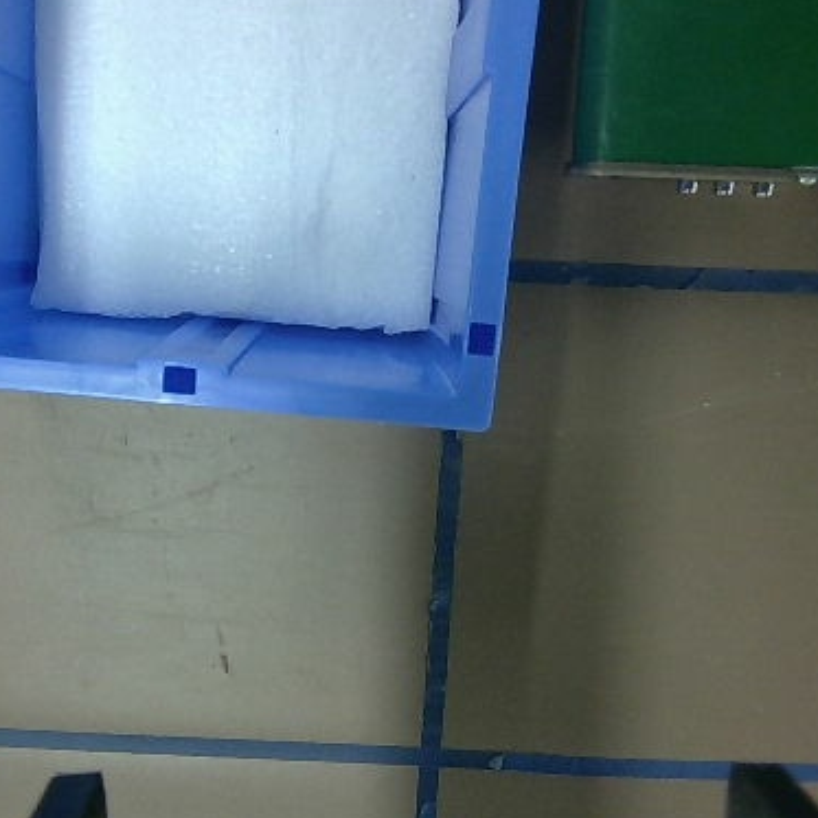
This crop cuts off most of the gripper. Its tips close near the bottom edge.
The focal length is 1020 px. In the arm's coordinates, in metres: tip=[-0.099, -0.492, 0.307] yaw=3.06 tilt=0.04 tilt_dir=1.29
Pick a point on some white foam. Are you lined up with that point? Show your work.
White foam: at (244, 55)
Where the gripper would land: (367, 456)
Gap right in the image ≈ -0.048 m
Gap up in the image ≈ 0.170 m
Image right, in the arm's axes = (cos(yaw), sin(yaw)) = (cos(3.06), sin(3.06)) = (-0.997, 0.082)
Image up, in the arm's axes = (-sin(yaw), cos(yaw)) = (-0.082, -0.997)
Move = gap right * image right + gap up * image up = -0.048 * (-0.997, 0.082) + 0.170 * (-0.082, -0.997) = (0.034, -0.173) m
Target = tip + move = (-0.099, -0.492) + (0.034, -0.173) = (-0.065, -0.665) m
Length of the move = sqrt(0.034^2 + (-0.173)^2) = 0.176 m
Lined up (within 0.02 m)? 0.176 >= 0.02, so no
